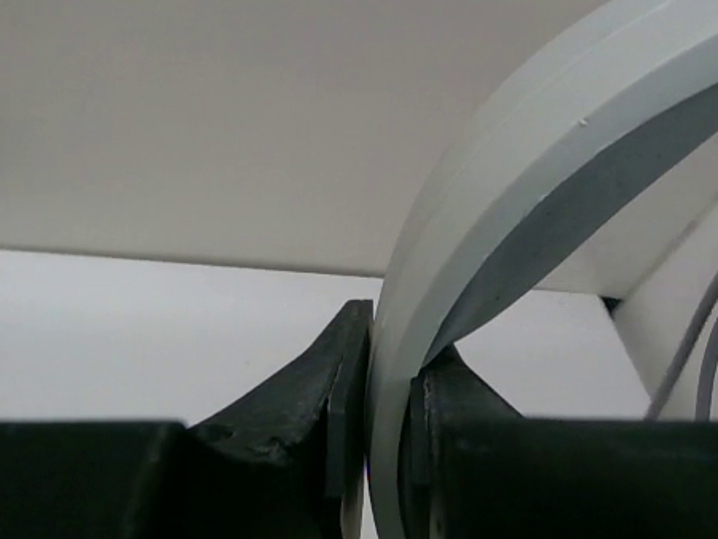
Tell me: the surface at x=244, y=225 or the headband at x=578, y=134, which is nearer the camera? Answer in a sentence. Comparing the surface at x=244, y=225 and the headband at x=578, y=134, the smaller distance from the camera belongs to the headband at x=578, y=134.
